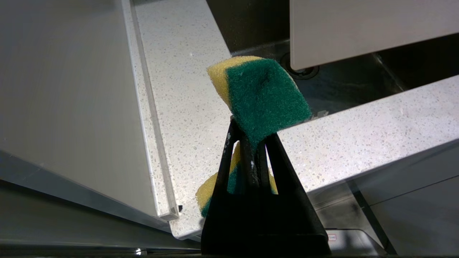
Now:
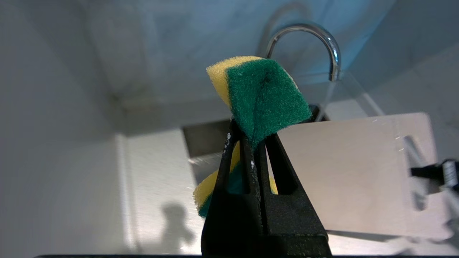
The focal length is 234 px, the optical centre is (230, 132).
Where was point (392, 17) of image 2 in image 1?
out of view
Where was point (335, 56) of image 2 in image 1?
out of view
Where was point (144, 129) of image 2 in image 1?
out of view
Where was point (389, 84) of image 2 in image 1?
out of view
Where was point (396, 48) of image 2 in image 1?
out of view
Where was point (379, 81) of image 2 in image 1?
out of view
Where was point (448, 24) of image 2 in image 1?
out of view
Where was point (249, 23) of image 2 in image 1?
out of view
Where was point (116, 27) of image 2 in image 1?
out of view
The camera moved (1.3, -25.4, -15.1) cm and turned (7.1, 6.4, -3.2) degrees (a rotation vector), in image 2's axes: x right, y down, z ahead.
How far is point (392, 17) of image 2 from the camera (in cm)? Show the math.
Same point in image 1: out of view, so can't triangulate
Depth ≈ 69.7 cm
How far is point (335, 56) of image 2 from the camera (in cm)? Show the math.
Same point in image 1: out of view, so can't triangulate
Depth ≈ 50.9 cm
